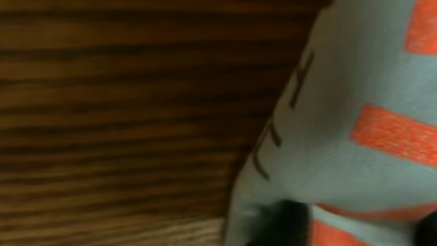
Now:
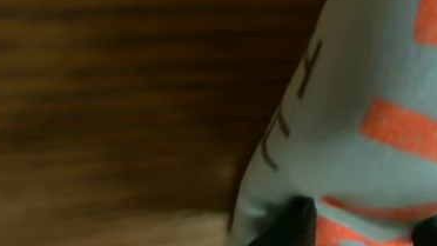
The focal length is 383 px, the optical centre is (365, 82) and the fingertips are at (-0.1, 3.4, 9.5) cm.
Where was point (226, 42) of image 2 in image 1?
[218, 74]
